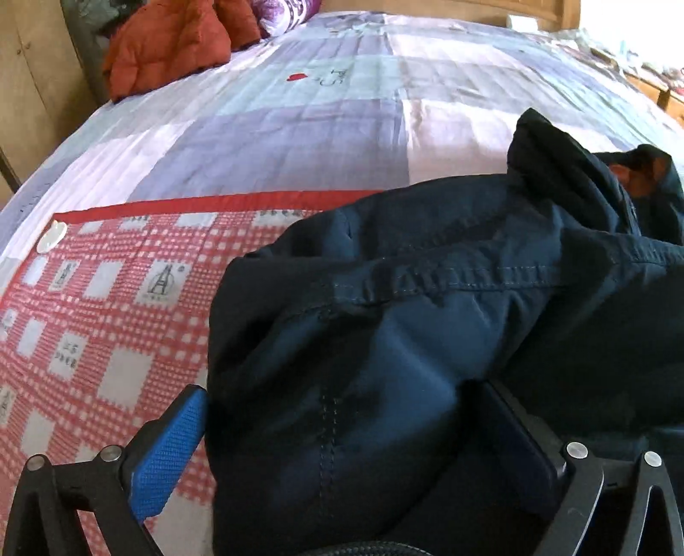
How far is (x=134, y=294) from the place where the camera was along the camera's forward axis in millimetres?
168

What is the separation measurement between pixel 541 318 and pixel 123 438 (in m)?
0.25

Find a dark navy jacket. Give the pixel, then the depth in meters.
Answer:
(427, 299), 0.098 meters

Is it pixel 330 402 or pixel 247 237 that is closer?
pixel 330 402

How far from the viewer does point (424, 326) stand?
0.312 feet

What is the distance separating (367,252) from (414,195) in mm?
45

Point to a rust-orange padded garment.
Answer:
(167,46)

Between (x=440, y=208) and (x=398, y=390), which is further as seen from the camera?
(x=440, y=208)

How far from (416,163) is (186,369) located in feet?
0.72

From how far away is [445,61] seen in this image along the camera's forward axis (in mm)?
330

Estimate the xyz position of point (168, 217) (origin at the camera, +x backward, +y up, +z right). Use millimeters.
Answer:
(-198, 59, -146)

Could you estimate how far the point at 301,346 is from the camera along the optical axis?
98 mm

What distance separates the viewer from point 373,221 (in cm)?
14.3

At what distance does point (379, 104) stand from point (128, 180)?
291 mm

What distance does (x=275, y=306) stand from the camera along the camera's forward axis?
10.7 centimetres

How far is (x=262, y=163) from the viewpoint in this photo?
0.21 m

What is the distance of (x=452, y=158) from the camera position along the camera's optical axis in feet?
0.66

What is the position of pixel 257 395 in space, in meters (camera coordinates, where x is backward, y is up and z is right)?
(-0.096, -0.040, -0.032)

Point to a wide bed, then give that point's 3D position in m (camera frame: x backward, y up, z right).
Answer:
[299, 128], at (-0.237, 0.156, -0.041)

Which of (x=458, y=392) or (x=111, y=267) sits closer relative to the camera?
(x=458, y=392)

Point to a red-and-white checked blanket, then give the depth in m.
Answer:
(107, 308), 0.164 m
